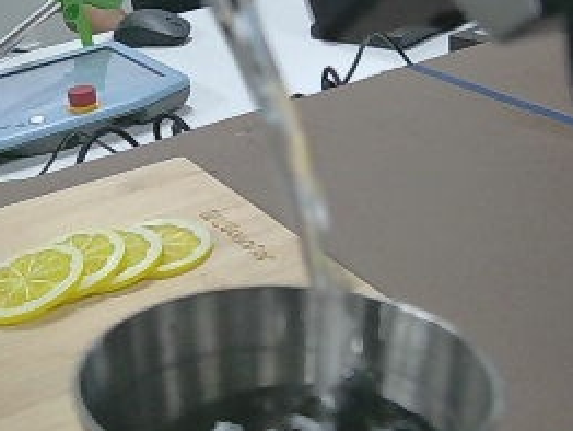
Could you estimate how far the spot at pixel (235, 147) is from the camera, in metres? 0.680
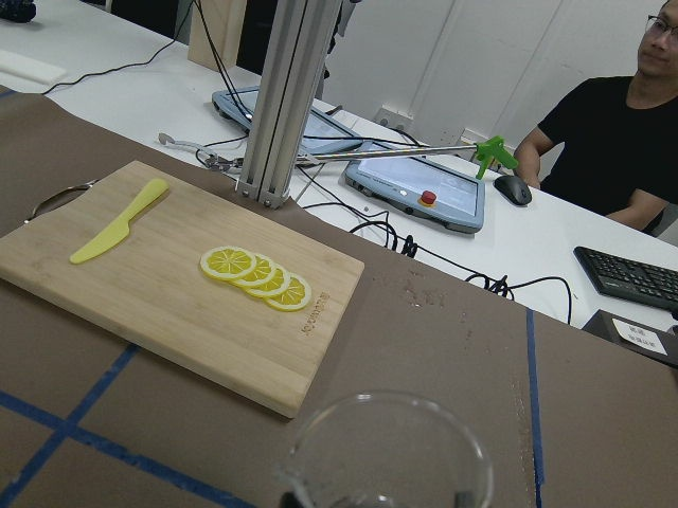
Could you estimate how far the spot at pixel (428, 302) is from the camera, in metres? 0.624
